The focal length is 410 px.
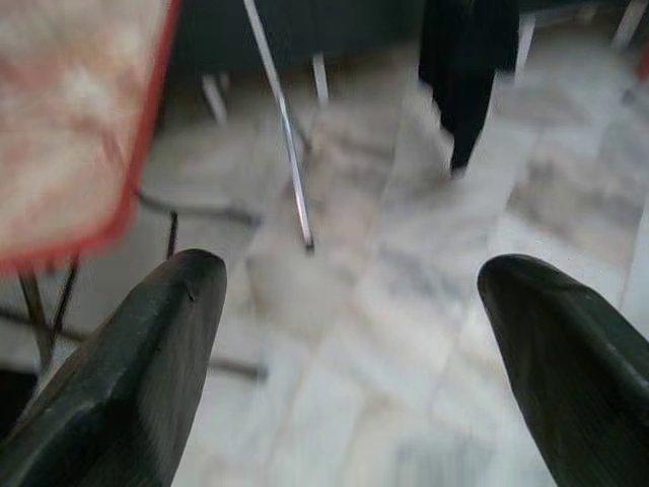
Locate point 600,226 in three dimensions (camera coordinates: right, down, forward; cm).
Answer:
(67.3, -4.2, 100.5)

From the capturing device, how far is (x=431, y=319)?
915 mm

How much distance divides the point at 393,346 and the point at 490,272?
825mm

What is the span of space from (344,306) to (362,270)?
0.110m

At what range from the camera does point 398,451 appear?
77.6 cm

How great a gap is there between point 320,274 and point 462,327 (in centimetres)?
35.5

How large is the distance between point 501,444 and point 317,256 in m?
0.576

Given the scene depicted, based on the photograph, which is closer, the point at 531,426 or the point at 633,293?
the point at 531,426

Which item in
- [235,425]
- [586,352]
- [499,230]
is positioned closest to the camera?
[586,352]

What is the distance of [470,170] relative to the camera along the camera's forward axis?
119.2 centimetres

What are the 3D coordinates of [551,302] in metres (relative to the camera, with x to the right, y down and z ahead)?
(0.040, 0.011, 0.072)

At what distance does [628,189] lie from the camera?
42.18 inches

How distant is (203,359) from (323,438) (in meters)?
0.799

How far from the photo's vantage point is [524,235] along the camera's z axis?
101.7 cm

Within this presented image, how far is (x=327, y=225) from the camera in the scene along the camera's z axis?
44.37 inches

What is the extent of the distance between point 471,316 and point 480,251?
18.3 cm

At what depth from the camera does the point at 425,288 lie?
962mm

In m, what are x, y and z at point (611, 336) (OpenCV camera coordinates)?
(0.043, 0.014, 0.062)

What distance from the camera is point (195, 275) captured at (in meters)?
0.082

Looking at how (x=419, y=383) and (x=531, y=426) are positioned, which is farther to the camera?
(x=419, y=383)

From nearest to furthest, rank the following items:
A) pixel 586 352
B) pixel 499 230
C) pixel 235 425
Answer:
pixel 586 352, pixel 235 425, pixel 499 230

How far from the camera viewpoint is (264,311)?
97.8 cm
